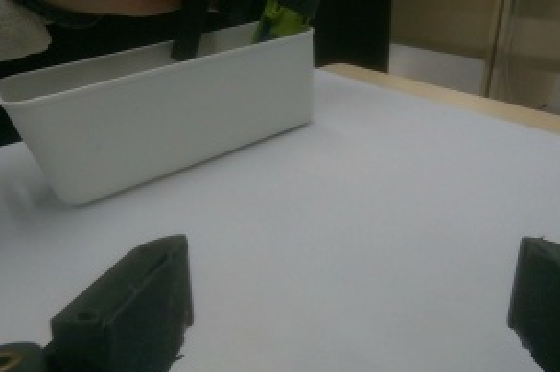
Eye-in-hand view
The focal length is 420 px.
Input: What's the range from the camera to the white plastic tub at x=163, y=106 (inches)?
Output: 13.8 in.
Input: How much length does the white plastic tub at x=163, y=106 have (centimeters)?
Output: 25.6 cm.
